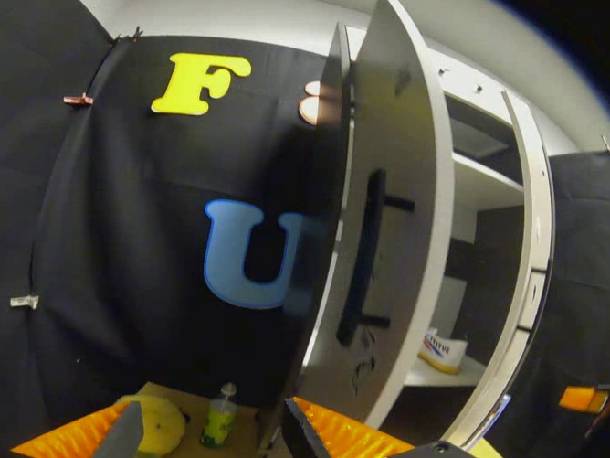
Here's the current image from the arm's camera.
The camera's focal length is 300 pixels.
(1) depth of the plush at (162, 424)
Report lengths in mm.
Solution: 385 mm
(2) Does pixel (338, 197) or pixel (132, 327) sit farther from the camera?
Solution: pixel (132, 327)
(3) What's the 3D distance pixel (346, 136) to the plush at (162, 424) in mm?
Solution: 677 mm
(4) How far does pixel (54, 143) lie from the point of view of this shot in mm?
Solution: 555 mm
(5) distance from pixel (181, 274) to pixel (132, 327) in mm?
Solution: 235 mm
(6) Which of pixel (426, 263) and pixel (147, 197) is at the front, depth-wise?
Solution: pixel (426, 263)
